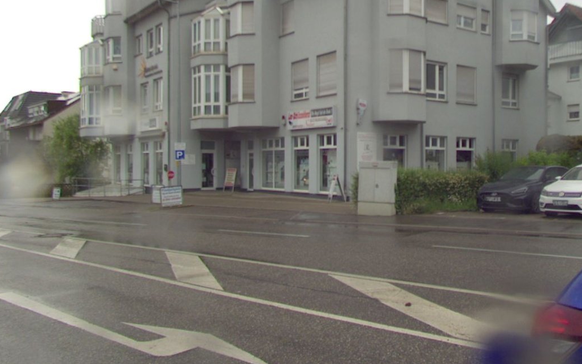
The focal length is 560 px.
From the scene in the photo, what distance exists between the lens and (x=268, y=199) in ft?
83.2

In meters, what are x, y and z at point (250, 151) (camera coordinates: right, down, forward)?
(-2.06, -1.54, 29.38)

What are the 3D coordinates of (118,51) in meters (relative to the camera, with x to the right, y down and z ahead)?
(-10.48, -7.84, 35.53)

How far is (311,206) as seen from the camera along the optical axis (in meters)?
21.1

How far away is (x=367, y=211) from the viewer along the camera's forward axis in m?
16.4

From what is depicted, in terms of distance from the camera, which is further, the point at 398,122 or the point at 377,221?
the point at 398,122

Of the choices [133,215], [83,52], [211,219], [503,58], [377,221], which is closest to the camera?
[377,221]

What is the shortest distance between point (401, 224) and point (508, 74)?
14826 millimetres

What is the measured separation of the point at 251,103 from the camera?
25.8 meters

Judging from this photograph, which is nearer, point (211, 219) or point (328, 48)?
point (211, 219)

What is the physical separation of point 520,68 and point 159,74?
18.6 metres

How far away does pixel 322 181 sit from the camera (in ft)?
78.8

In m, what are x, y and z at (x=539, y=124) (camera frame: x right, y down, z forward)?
(13.16, -2.97, 28.65)

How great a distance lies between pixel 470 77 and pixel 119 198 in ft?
65.1

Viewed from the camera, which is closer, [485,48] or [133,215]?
[133,215]

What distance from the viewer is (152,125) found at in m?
30.7

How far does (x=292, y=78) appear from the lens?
25.4 meters

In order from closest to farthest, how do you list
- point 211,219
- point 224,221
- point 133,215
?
point 224,221 < point 211,219 < point 133,215

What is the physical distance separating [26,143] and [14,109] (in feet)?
80.5

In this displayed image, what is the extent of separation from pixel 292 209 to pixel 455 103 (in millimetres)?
9920

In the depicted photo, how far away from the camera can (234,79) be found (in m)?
26.3

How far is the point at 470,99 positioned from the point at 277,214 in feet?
40.3

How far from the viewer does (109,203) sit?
93.2 ft
